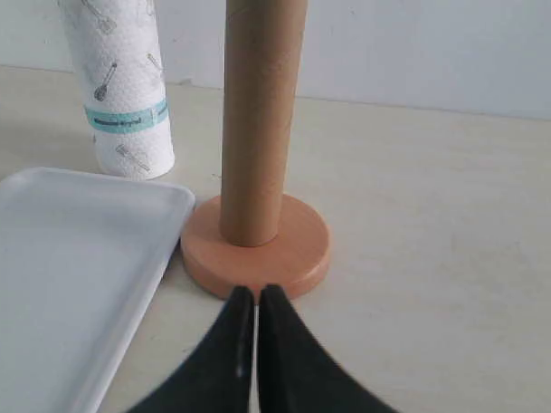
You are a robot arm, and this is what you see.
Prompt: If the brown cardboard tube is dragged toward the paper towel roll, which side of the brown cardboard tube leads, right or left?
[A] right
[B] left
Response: B

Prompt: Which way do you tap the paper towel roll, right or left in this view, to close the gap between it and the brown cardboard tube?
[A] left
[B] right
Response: B

